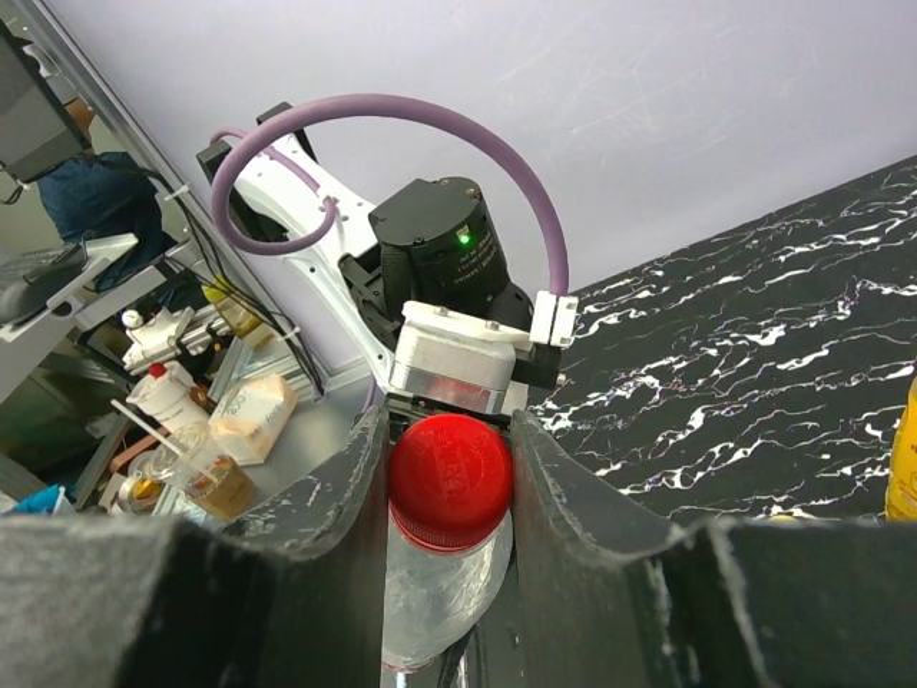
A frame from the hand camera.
Prompt: If an object at the centre and the keyboard at (x=33, y=275) were listed from left to right, would the keyboard at (x=33, y=275) be listed after or before the centre object?
Response: before

Prompt: Is the horizontal gap from the keyboard at (x=33, y=275) to the left edge bigger than half the image width?
Response: no

